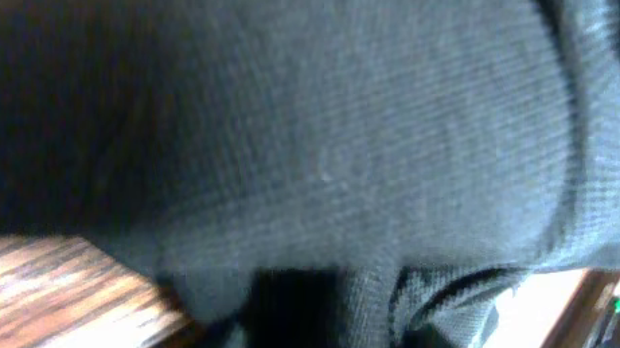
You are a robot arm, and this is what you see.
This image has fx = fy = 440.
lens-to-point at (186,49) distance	0.06 m.
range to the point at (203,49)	0.06 m.
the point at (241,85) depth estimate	0.06 m.
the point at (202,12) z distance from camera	0.06 m.
